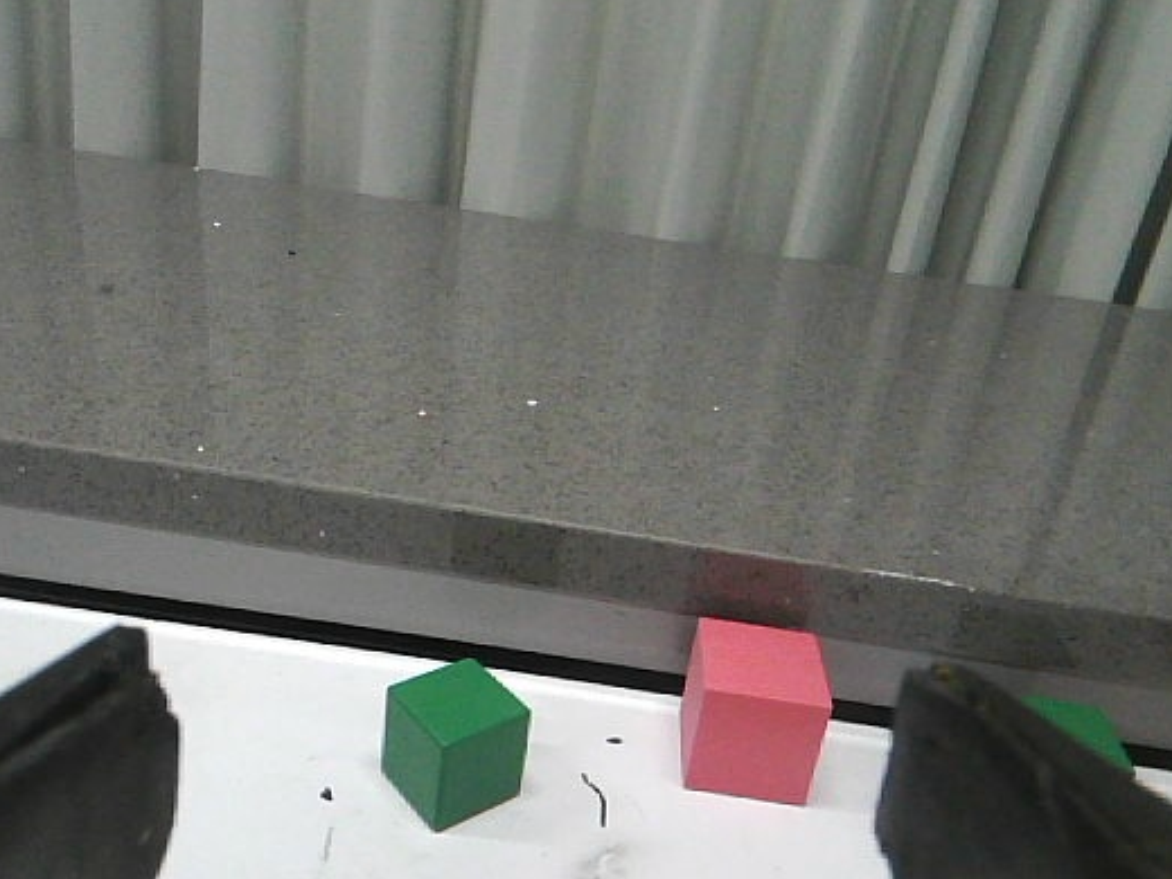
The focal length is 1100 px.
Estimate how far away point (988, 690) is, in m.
0.09
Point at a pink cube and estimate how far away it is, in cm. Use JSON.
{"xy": [756, 699], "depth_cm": 50.8}
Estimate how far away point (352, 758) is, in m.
0.52
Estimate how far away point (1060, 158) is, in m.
1.11
